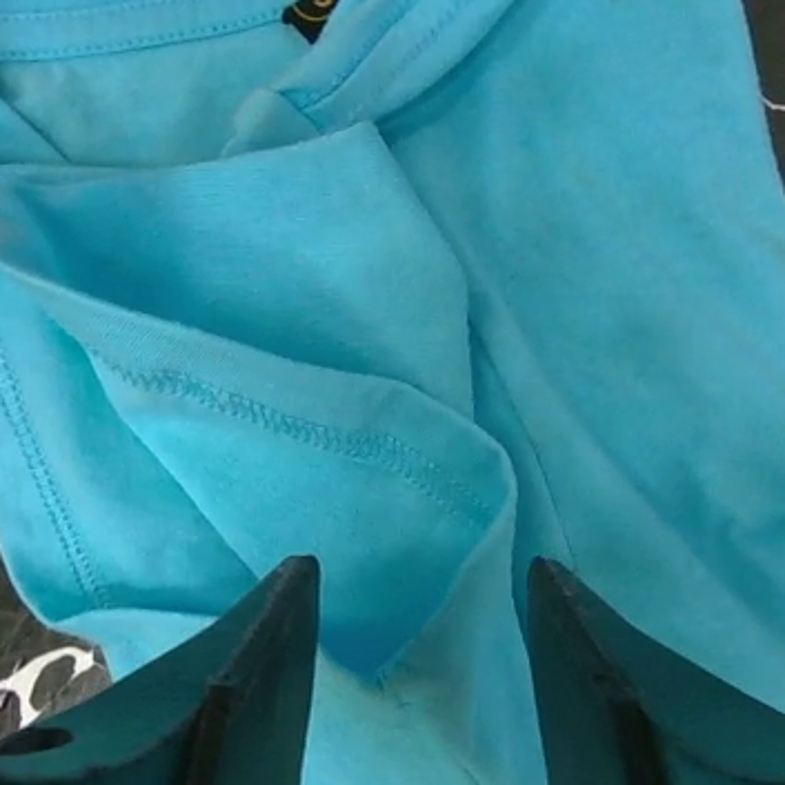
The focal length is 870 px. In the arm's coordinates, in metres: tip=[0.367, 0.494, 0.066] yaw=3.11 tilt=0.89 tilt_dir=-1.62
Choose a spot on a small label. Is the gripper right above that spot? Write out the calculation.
Small label: at (314, 10)
Spot straight below the gripper: (417, 567)
Gap right in the picture: about -0.021 m
Gap up in the picture: about 0.116 m
Picture right, in the arm's axes = (cos(yaw), sin(yaw)) = (cos(3.11), sin(3.11)) = (-1.000, 0.032)
Picture up, in the arm's axes = (-sin(yaw), cos(yaw)) = (-0.032, -1.000)
Move = gap right * picture right + gap up * picture up = -0.021 * (-1.000, 0.032) + 0.116 * (-0.032, -1.000) = (0.017, -0.117) m
Target = tip + move = (0.367, 0.494) + (0.017, -0.117) = (0.384, 0.377) m
Distance to move = sqrt(0.017^2 + (-0.117)^2) = 0.118 m
Lined up (within 0.02 m)? 0.118 >= 0.02, so no
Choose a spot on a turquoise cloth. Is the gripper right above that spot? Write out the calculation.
Turquoise cloth: at (423, 299)
Spot straight below the gripper: (417, 567)
Gap right in the picture: about 0.001 m
Gap up in the picture: about 0.050 m
Picture right, in the arm's axes = (cos(yaw), sin(yaw)) = (cos(3.11), sin(3.11)) = (-1.000, 0.032)
Picture up, in the arm's axes = (-sin(yaw), cos(yaw)) = (-0.032, -1.000)
Move = gap right * picture right + gap up * picture up = 0.001 * (-1.000, 0.032) + 0.050 * (-0.032, -1.000) = (-0.003, -0.050) m
Target = tip + move = (0.367, 0.494) + (-0.003, -0.050) = (0.364, 0.444) m
Distance to move = sqrt((-0.003)^2 + (-0.050)^2) = 0.050 m
Lined up (within 0.02 m)? 0.050 >= 0.02, so no
